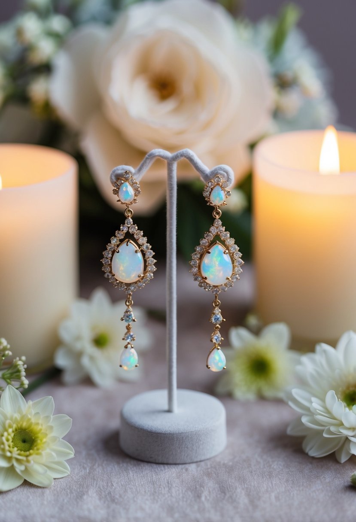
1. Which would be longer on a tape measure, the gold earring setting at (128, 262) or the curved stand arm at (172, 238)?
the curved stand arm
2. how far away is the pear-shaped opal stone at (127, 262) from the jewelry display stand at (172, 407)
~5.8 cm
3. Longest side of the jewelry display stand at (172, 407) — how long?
~10.8 cm
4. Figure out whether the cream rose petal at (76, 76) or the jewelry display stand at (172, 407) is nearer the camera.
the jewelry display stand
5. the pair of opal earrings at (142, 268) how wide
~4.4 cm
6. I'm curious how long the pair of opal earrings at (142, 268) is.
~7.2 cm
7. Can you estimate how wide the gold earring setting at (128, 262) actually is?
~1.7 cm
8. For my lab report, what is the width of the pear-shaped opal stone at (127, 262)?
~1.1 cm
